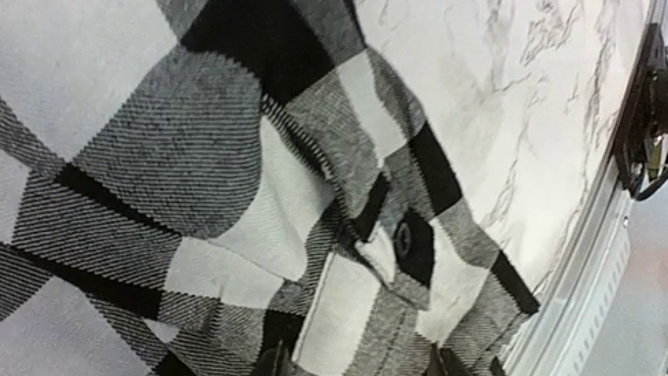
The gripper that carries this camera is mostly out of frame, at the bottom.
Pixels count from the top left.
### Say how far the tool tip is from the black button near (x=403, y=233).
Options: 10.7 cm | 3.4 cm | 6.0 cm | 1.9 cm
6.0 cm

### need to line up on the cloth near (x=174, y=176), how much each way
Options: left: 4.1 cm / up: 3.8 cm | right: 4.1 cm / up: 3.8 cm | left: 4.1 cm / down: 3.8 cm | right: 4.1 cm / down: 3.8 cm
left: 4.1 cm / up: 3.8 cm

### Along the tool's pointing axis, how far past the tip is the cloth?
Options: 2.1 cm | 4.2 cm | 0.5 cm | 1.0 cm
2.1 cm

